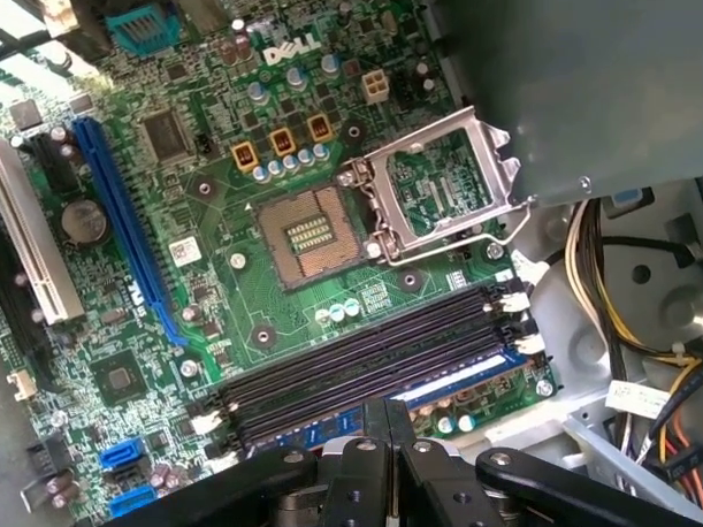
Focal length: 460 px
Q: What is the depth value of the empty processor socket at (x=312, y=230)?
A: Estimated at 21.6 cm.
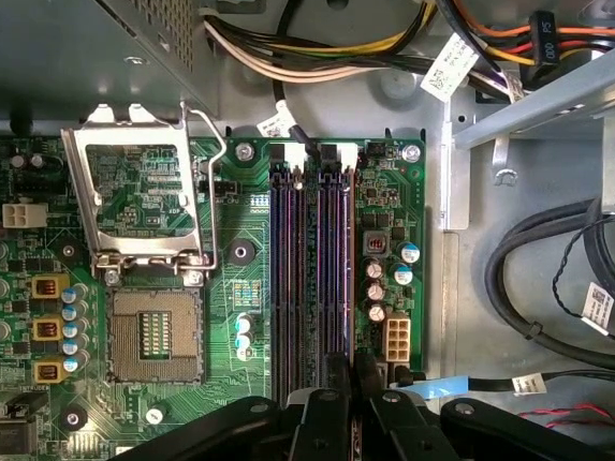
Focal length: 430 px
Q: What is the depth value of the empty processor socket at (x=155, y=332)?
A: Estimated at 18.7 cm.
